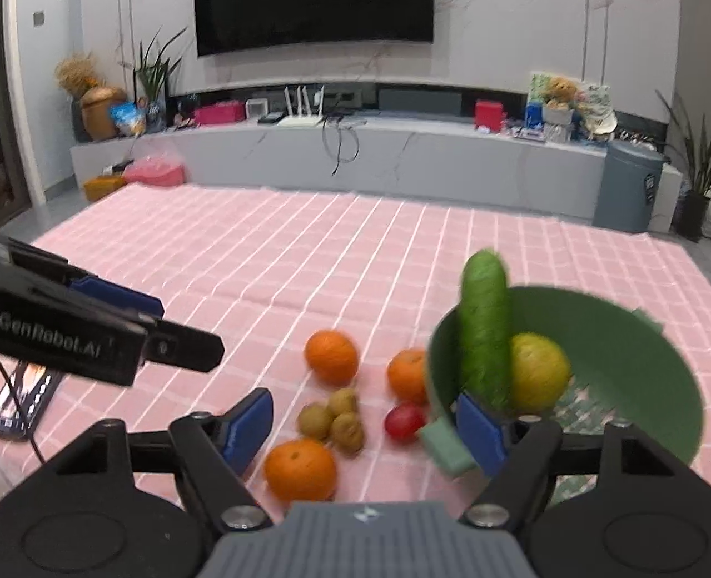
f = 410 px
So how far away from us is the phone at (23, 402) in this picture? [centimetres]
30 centimetres
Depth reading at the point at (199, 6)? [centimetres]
164 centimetres
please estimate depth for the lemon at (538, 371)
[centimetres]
27 centimetres
